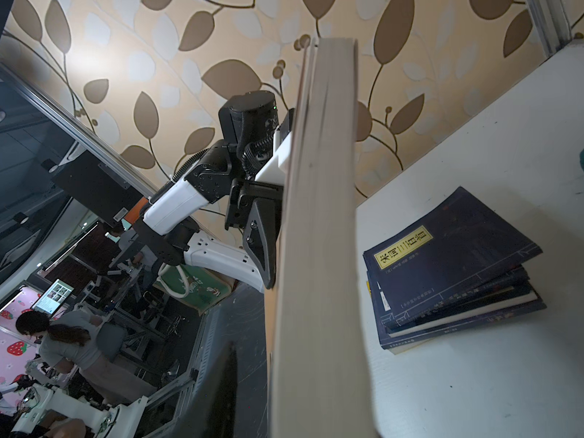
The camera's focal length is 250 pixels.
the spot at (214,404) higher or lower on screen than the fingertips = Lower
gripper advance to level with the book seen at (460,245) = 230 millimeters
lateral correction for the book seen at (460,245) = Right
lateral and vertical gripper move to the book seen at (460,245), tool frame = Right by 268 millimeters and down by 102 millimeters
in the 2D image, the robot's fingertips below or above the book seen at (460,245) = Below
